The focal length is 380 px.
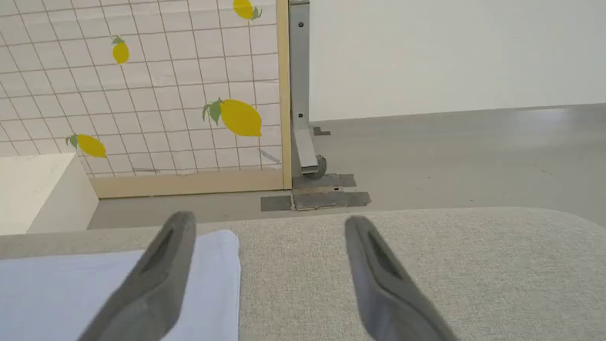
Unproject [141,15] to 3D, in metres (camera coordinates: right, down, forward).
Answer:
(-0.277, -0.268, 0.634)

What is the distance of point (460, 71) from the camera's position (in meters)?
0.975

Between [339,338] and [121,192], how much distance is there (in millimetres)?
781

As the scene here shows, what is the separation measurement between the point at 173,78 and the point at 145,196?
0.336m

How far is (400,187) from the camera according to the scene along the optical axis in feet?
3.051

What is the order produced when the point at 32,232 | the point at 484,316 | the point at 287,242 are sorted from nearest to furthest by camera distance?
the point at 484,316 → the point at 287,242 → the point at 32,232

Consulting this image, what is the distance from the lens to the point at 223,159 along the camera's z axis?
835 mm

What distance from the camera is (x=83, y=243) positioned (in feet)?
1.015

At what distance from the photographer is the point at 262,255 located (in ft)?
0.979

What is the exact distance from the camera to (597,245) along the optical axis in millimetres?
326

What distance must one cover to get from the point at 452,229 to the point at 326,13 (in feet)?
2.149

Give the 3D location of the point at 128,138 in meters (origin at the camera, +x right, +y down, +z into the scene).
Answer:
(-0.372, -0.069, 0.778)

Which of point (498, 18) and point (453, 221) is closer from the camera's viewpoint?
point (453, 221)

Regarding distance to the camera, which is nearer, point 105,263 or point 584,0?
point 105,263

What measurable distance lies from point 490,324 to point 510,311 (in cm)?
2.0

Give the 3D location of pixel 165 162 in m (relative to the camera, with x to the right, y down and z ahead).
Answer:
(-0.308, -0.018, 0.826)

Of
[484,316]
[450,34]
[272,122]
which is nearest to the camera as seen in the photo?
[484,316]

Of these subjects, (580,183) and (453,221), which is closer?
(453,221)

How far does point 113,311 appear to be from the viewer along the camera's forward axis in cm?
6.6

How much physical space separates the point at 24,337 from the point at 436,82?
0.972 meters

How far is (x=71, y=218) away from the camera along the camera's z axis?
0.746 m

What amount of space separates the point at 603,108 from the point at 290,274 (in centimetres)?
121.4

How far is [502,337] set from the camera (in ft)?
0.809
